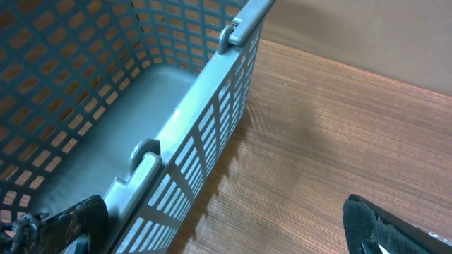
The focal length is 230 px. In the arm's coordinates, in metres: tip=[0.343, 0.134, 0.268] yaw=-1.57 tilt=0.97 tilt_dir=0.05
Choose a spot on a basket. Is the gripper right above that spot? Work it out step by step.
Basket: pixel (126, 71)
Going straight down, the gripper lands at: (237, 242)
Offset right in the image ~ -0.211 m
Offset up in the image ~ 0.290 m
Image right, in the arm's axes = (cos(yaw), sin(yaw)) = (cos(-1.57), sin(-1.57)) = (0.001, -1.000)
Image up, in the arm's axes = (-sin(yaw), cos(yaw)) = (1.000, 0.001)
Move = offset right * image right + offset up * image up = -0.211 * (0.001, -1.000) + 0.290 * (1.000, 0.001) = (0.290, 0.211) m
Target = tip + move = (0.343, 0.134) + (0.290, 0.211) = (0.633, 0.345) m
Length of the move = sqrt(0.290**2 + 0.211**2) = 0.359 m
Lined up (within 0.02 m)? 0.359 >= 0.02, so no
